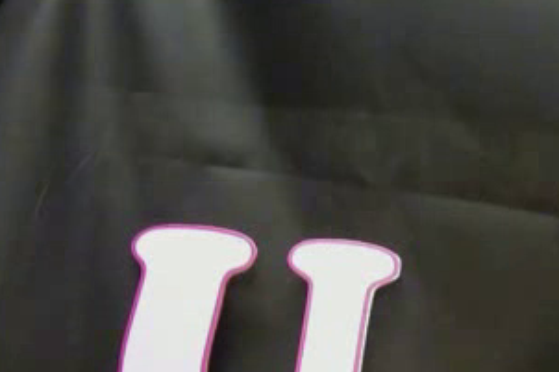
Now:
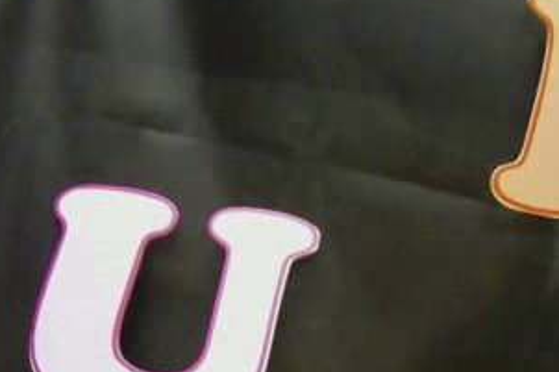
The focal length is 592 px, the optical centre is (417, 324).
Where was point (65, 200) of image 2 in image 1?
[141, 242]
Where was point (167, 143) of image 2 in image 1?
[238, 178]
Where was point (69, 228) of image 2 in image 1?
[148, 269]
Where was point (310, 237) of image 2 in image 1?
[391, 264]
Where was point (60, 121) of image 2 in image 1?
[126, 163]
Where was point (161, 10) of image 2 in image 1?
[216, 46]
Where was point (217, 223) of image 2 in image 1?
[296, 255]
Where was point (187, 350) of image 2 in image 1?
out of view
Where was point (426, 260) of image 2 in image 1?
[509, 278]
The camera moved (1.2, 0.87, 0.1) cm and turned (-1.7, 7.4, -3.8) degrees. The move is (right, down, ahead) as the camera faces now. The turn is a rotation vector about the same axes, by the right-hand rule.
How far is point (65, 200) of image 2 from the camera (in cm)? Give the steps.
Match in image 1: (141, 242)
Lens distortion: too large to triangulate
Estimated depth ≈ 57.9 cm
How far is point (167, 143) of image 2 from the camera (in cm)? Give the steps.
Match in image 1: (238, 178)
Lens distortion: too large to triangulate
Estimated depth ≈ 60.0 cm
